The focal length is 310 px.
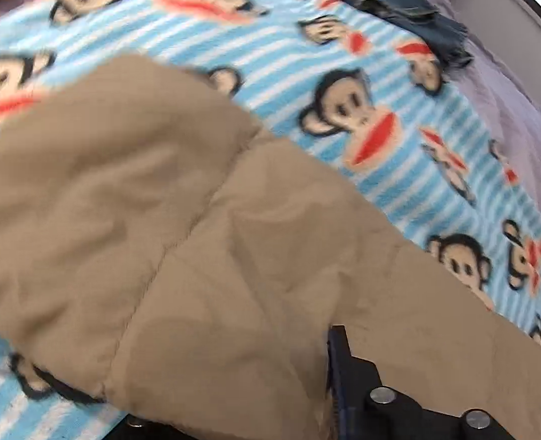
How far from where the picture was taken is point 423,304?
139 mm

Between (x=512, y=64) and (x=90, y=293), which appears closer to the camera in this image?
(x=90, y=293)

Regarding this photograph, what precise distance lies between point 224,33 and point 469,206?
18.6 cm

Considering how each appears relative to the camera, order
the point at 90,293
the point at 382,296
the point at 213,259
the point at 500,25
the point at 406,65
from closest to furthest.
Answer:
the point at 90,293, the point at 213,259, the point at 382,296, the point at 406,65, the point at 500,25

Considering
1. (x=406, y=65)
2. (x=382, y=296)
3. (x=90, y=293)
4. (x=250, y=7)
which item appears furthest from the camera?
(x=406, y=65)

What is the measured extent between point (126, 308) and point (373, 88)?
180 millimetres

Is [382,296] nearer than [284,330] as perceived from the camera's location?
No

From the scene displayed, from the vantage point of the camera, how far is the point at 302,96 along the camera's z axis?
149 mm

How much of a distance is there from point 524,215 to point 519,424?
19.9 centimetres

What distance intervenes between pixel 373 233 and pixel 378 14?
40.6cm

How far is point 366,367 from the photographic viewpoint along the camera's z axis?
0.083m

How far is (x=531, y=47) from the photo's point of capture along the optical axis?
0.925 meters

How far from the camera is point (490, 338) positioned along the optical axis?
0.145m

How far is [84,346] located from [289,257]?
77 millimetres

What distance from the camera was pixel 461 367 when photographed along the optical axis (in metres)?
0.126

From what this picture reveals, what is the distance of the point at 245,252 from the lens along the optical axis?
0.344 feet

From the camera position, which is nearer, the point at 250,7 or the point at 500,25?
the point at 250,7

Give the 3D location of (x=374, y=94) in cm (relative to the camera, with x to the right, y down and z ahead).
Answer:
(6.2, -8.0, 17.4)

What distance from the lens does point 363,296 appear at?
0.127 meters

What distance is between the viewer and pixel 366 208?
0.481ft

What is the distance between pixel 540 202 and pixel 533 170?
0.082 metres

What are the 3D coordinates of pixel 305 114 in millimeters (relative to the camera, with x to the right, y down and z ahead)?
(16, -53, 147)

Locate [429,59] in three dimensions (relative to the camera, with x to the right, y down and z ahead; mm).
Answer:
(144, -159, 238)
